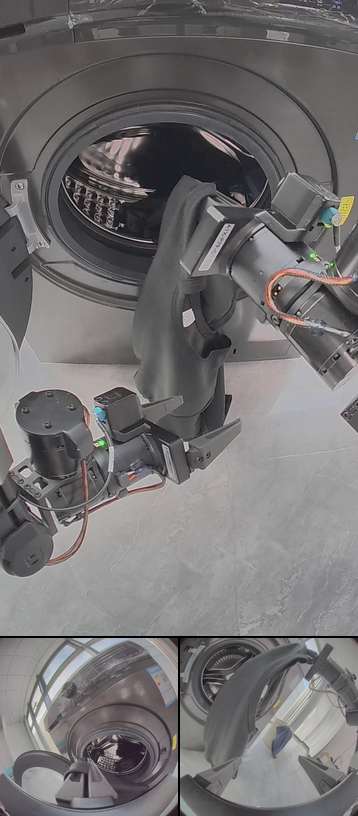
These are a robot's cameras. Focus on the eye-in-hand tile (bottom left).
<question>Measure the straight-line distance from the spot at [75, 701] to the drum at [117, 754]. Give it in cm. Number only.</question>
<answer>54.1</answer>
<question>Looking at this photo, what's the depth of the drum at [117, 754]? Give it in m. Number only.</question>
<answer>0.494</answer>
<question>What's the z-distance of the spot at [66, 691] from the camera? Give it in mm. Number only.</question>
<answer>174</answer>
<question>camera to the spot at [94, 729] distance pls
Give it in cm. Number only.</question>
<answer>20.3</answer>
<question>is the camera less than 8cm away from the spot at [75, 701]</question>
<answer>no</answer>
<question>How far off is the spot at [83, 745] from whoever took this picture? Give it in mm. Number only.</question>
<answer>235</answer>
